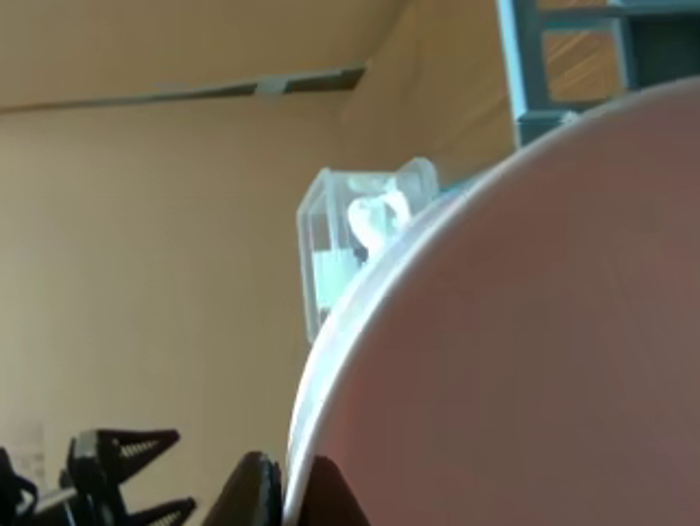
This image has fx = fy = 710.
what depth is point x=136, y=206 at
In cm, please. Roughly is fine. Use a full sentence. Point x=136, y=206 has a depth from the camera of 112 cm.
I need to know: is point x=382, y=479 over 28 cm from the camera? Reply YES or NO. NO
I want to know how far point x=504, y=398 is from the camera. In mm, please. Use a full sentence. Seen from the camera, point x=504, y=398 lies at a depth of 121 mm.
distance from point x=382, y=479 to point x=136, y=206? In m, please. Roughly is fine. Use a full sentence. The actual distance between point x=382, y=479 and point x=136, y=206 is close to 1.07 m.
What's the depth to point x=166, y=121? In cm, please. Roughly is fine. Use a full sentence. Point x=166, y=121 sits 113 cm from the camera.
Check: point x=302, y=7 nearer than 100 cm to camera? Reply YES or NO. YES
